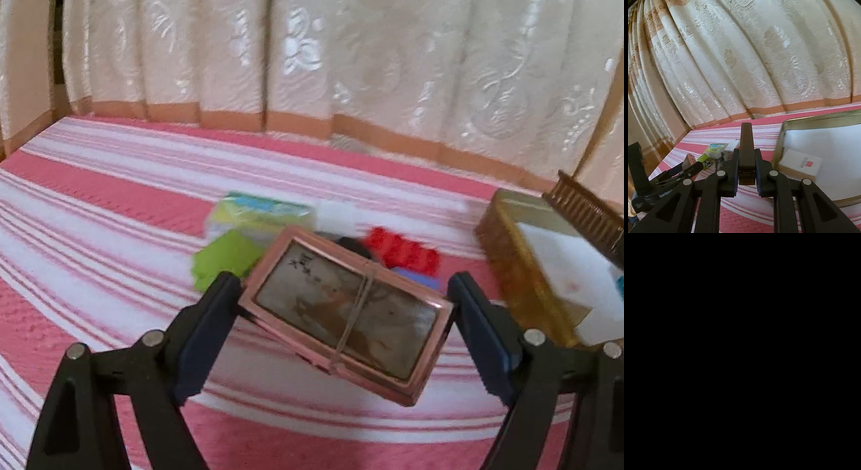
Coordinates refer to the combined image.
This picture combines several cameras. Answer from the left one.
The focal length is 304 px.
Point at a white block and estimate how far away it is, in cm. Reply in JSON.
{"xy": [338, 213], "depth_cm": 25.8}
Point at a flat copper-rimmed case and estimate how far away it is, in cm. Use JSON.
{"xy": [348, 307], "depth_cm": 9.9}
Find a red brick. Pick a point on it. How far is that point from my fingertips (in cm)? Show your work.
Where the fingertips would meet: at (343, 273), depth ≈ 13.1 cm
Red brick: at (404, 253), depth ≈ 23.3 cm
Forward = object depth - fingertip depth = 23.3 - 13.1 = 10.2 cm
Right of the fingertips ≈ 4.9 cm
Down from the fingertips ≈ 1.1 cm
Straight-line distance = √(forward² + right² + down²) = √(10.2² + 4.9² + 1.1²) = 11.4 cm
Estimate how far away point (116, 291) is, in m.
0.161
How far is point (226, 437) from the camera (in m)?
0.110
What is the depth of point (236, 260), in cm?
17.7
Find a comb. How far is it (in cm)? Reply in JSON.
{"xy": [585, 213], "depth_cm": 13.9}
